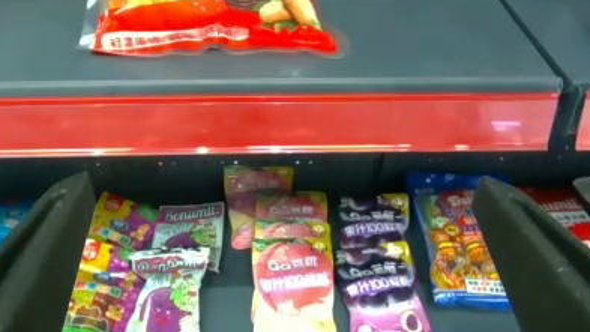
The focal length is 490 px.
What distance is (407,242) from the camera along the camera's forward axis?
29.36 inches

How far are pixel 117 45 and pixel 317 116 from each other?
0.499 feet

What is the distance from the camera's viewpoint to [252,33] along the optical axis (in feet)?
1.193

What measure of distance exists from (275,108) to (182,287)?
0.395m

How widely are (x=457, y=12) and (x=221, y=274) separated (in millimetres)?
455

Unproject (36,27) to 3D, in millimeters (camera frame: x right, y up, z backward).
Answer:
(-201, 107, -377)

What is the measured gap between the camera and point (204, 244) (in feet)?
2.323

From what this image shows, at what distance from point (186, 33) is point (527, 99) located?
0.239 m

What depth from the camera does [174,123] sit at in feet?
1.074

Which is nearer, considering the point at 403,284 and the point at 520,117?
the point at 520,117

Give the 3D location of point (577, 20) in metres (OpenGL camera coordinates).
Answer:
(0.225, 0.115, -0.430)

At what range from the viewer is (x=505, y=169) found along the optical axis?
0.848 m

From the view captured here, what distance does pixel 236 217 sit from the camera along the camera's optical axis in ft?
2.487

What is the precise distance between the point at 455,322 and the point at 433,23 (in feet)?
1.405

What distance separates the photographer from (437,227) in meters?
0.742

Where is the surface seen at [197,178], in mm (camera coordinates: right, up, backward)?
(-157, -21, -782)

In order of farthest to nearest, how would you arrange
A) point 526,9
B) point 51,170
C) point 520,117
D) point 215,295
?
point 51,170, point 215,295, point 526,9, point 520,117

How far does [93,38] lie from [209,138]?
0.117m

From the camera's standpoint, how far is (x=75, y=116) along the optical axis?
0.320 meters

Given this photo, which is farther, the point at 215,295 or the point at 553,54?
the point at 215,295

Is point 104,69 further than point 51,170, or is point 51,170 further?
point 51,170

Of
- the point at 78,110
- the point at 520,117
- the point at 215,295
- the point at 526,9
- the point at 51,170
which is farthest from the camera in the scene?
the point at 51,170

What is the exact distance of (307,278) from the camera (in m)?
0.665
